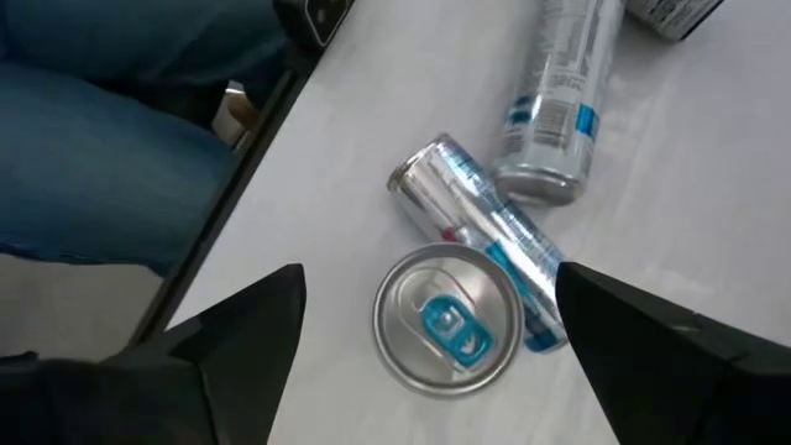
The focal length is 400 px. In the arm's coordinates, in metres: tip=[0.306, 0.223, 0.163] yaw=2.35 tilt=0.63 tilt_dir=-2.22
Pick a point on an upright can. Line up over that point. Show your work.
Upright can: at (448, 319)
Spot straight below the gripper: (429, 299)
Gap right in the picture ~ 0.006 m
Gap up in the picture ~ -0.006 m
Picture right, in the arm's axes = (cos(yaw), sin(yaw)) = (cos(2.35), sin(2.35)) = (-0.703, 0.711)
Picture up, in the arm's axes = (-sin(yaw), cos(yaw)) = (-0.711, -0.703)
Move = gap right * picture right + gap up * picture up = 0.006 * (-0.703, 0.711) + (-0.006) * (-0.711, -0.703) = (0.000, 0.008) m
Goal = tip + move = (0.306, 0.223) + (0.000, 0.008) = (0.306, 0.231) m
Length of the move = sqrt(0.000**2 + 0.008**2) = 0.008 m
Already lined up (within 0.02 m)? 0.008 < 0.02, so yes
